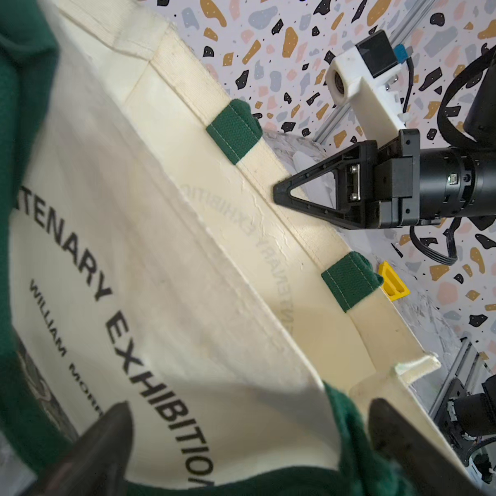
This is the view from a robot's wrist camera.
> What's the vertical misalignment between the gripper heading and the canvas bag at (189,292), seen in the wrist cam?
up by 36 millimetres
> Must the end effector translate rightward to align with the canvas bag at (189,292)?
nope
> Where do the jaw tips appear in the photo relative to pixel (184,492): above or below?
above
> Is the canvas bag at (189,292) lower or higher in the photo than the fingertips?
higher
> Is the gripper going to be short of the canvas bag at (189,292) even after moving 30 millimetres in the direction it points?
nope
